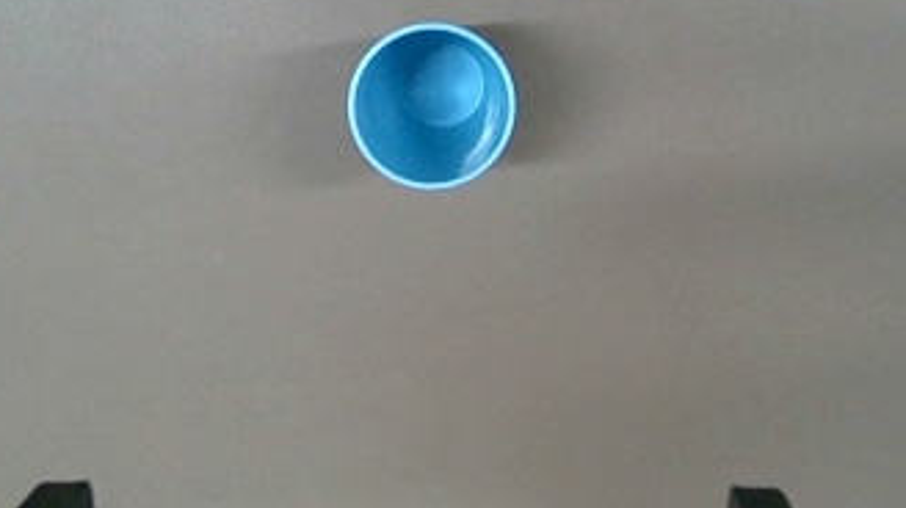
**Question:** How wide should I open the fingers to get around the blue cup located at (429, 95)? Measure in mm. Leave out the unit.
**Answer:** 85

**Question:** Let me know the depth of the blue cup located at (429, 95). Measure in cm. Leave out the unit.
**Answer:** 59.0

